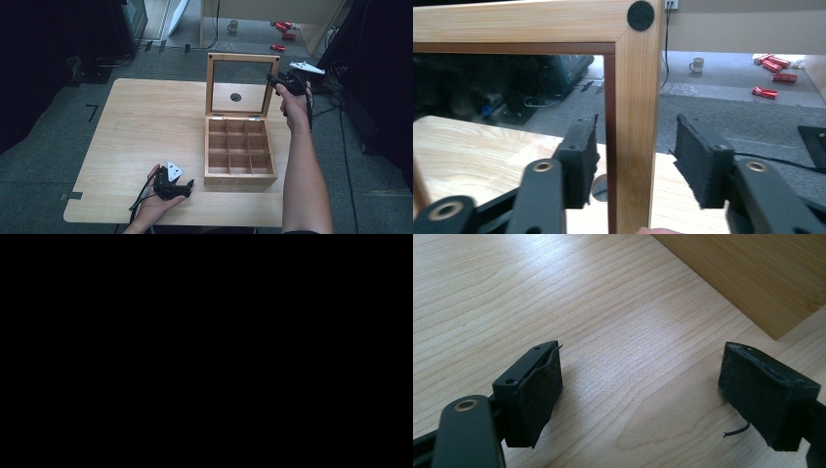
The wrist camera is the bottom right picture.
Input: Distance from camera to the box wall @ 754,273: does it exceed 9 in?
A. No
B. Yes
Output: A
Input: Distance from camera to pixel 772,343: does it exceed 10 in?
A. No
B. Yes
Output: A
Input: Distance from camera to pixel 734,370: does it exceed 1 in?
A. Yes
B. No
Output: A
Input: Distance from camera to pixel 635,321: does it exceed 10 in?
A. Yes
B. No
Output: B
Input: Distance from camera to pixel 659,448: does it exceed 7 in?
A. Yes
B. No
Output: B
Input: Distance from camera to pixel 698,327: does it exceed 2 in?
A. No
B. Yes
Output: B
